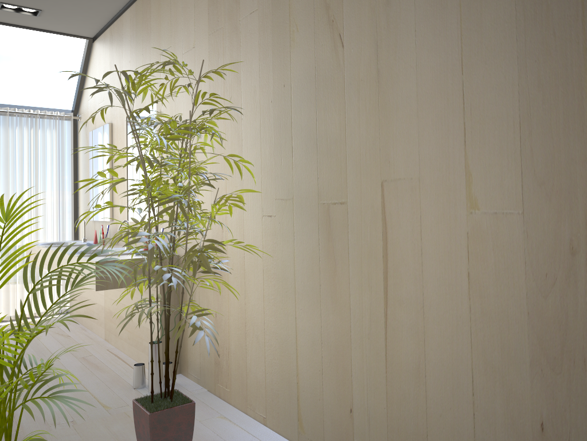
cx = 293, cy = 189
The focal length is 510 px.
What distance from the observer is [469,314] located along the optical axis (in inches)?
62.4

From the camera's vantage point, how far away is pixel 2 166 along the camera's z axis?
4.96m

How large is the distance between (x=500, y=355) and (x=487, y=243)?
1.08ft

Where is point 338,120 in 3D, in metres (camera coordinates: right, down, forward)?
(0.18, -0.28, 2.08)

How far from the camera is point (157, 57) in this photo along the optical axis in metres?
3.64

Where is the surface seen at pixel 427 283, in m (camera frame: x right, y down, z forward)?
(0.45, 0.31, 1.71)

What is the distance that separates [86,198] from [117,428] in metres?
3.12

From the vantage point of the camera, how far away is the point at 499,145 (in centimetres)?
150

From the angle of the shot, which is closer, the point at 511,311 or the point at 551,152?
the point at 551,152

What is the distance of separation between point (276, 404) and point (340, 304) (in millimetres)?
731

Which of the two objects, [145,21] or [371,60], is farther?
[145,21]

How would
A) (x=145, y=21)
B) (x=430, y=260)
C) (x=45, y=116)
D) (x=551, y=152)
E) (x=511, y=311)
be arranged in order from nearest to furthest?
(x=551, y=152), (x=511, y=311), (x=430, y=260), (x=145, y=21), (x=45, y=116)

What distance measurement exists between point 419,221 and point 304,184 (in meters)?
0.66

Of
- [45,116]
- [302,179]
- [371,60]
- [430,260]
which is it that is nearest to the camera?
[430,260]

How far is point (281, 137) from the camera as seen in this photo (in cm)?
240

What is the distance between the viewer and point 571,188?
4.39 feet

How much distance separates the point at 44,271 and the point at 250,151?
3.54m

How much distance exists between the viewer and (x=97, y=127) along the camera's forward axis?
4.87 meters

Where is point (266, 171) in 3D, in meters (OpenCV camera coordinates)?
(-0.13, -0.09, 2.50)

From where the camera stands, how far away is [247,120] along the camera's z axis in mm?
2649

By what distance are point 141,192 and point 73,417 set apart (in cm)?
149

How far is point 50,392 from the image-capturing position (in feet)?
9.94

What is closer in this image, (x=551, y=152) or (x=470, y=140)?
(x=551, y=152)
